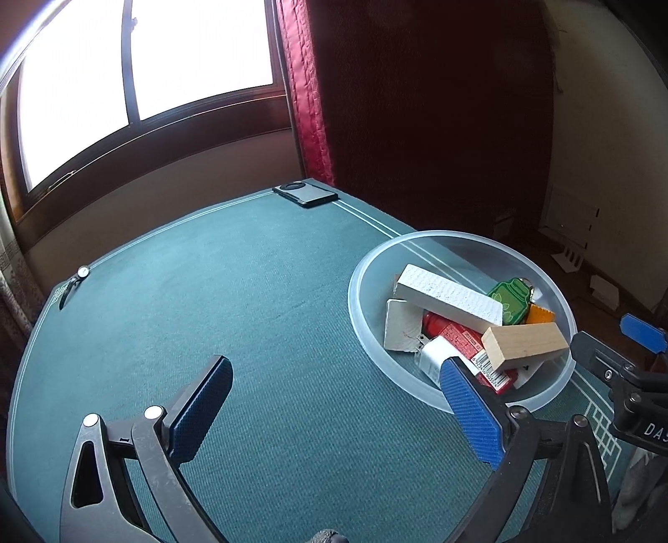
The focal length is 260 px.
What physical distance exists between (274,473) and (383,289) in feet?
0.642

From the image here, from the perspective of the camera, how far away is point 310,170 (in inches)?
24.86

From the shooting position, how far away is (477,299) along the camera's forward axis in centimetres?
18.3

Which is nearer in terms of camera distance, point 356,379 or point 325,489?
point 325,489

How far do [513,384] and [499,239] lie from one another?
1.149 m

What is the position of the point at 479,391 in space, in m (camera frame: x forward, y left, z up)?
(0.078, -0.053, -0.040)

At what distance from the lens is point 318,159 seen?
565 millimetres

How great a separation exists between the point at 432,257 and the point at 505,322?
0.461 feet

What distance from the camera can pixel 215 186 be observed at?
2.090ft

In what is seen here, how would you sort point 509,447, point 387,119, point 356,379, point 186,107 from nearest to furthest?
point 509,447 → point 356,379 → point 387,119 → point 186,107

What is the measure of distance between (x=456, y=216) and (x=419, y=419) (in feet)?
2.629

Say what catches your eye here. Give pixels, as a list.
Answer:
- clear bowl (461, 247)

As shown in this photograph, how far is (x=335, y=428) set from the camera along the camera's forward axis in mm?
158

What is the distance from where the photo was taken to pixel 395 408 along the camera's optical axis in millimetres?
166

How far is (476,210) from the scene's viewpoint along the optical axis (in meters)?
0.844

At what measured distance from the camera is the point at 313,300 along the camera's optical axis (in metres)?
0.262

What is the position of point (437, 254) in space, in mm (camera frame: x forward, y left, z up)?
(308, -131, 37)
